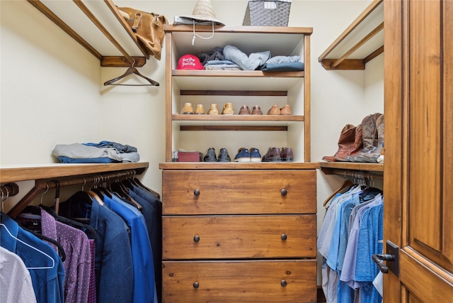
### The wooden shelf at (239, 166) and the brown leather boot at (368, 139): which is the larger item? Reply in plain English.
Out of the wooden shelf at (239, 166) and the brown leather boot at (368, 139), the one that is bigger in person is the wooden shelf.

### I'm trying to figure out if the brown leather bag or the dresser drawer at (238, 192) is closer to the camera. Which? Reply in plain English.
The brown leather bag and the dresser drawer at (238, 192) differ in depth, and the closer of them is the dresser drawer.

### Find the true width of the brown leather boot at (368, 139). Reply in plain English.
Measured across, the brown leather boot at (368, 139) comes to 0.12m.

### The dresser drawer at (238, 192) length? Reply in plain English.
The true length of the dresser drawer at (238, 192), not its pixel size, is 0.89m.

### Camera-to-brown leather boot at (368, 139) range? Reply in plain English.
The distance between the lens and the brown leather boot at (368, 139) is 1.87m.

